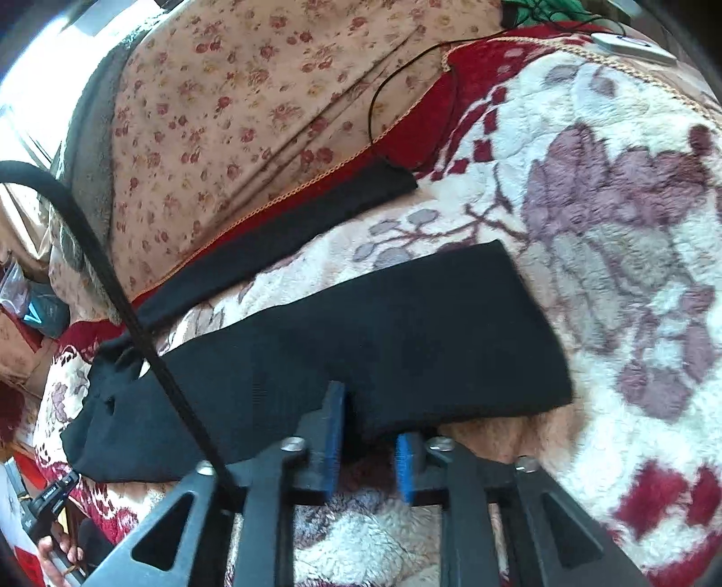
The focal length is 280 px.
**Question:** I'd like the distance from the camera to point (266, 118). Measure in centimeters. Tell me briefly.
**Answer:** Looks like 31.5 cm.

**Question:** distance camera point (601, 292)
Measure in centimeters. Answer in a sentence.
**Answer:** The depth is 10.2 cm.

**Question:** the depth at point (367, 145)? Measure in centimeters. Tell me briefly.
**Answer:** Roughly 32.4 cm from the viewpoint.

**Question:** Compare the depth of point (253, 157) and point (530, 244). Which is farther? Answer in a sentence.
**Answer:** That would be point (253, 157).

